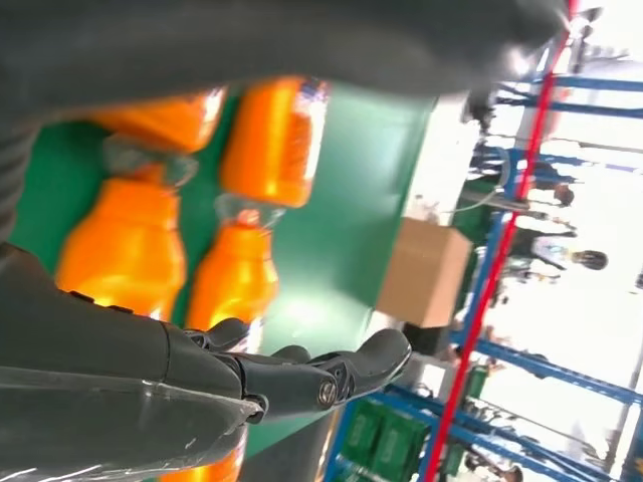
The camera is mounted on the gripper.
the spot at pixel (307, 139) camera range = 39.1 centimeters
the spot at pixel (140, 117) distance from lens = 25.2 centimeters
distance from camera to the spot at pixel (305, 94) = 38.2 centimeters
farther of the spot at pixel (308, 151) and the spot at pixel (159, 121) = the spot at pixel (308, 151)
